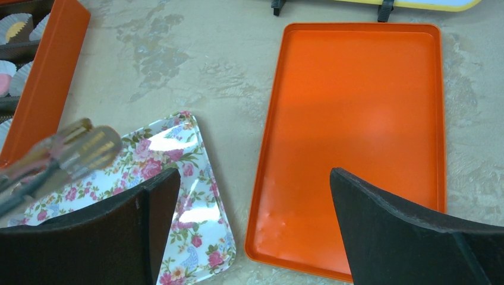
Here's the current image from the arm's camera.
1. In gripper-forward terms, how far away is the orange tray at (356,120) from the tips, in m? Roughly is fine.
0.14 metres
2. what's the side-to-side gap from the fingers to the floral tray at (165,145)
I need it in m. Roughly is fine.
Left: 0.12 metres
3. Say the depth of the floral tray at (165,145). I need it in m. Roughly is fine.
0.36 metres
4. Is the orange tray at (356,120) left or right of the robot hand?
Right
